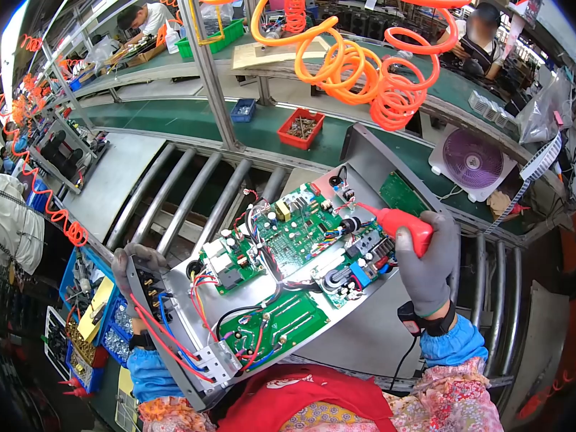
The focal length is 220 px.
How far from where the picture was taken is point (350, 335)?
0.56m

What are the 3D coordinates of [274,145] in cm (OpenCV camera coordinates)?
(-5.7, -29.4, 88.4)

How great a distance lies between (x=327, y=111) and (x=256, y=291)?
2.911ft

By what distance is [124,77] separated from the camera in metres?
0.65

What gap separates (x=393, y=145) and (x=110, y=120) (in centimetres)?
188.7

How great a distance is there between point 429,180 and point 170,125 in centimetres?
131.4

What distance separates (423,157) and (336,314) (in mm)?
810

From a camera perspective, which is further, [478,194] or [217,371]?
[478,194]

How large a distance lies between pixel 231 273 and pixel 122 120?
155.5 cm

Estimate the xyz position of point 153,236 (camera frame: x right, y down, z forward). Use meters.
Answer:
(-0.727, 0.112, 1.033)

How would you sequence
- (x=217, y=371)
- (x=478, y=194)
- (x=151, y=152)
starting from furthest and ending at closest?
(x=151, y=152) > (x=478, y=194) > (x=217, y=371)

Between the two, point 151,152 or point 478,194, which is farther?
point 151,152

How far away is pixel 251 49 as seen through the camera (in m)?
0.54

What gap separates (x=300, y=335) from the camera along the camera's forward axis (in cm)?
33.5

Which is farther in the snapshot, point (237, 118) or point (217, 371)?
point (237, 118)

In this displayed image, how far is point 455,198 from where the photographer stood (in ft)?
2.38

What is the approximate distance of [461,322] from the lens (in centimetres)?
24.8

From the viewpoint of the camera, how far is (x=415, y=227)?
258 millimetres

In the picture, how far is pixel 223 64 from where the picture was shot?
534 mm

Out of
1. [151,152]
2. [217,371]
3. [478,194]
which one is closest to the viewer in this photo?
[217,371]

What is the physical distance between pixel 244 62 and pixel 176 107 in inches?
34.00

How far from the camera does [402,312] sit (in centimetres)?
31.1

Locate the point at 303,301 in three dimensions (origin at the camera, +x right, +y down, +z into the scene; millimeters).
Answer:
(27, 147, 359)
